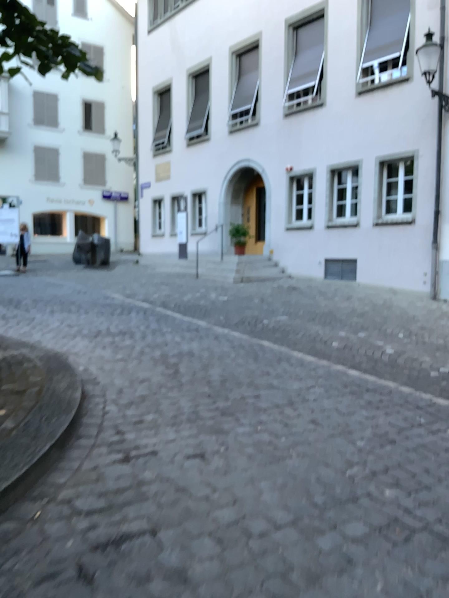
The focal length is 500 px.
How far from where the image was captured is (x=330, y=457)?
3.11 m

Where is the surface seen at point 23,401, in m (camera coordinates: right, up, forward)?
(-1.35, -0.74, 3.40)

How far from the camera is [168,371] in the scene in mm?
4777

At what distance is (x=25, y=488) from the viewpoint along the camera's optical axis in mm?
2377

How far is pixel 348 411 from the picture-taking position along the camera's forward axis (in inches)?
162

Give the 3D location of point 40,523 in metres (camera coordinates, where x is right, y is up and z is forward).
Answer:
(-0.78, -0.98, 2.13)

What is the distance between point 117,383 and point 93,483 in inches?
70.4

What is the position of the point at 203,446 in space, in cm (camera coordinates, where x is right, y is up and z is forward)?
(-13, -96, 312)

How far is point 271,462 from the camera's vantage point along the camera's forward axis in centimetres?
297

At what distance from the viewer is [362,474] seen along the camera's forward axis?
293cm

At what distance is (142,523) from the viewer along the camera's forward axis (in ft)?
7.19

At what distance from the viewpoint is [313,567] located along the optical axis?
2014 millimetres

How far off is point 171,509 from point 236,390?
2086 millimetres

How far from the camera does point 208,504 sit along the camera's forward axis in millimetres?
2416

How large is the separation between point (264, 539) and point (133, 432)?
1329mm

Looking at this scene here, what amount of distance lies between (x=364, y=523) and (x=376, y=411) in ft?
6.21
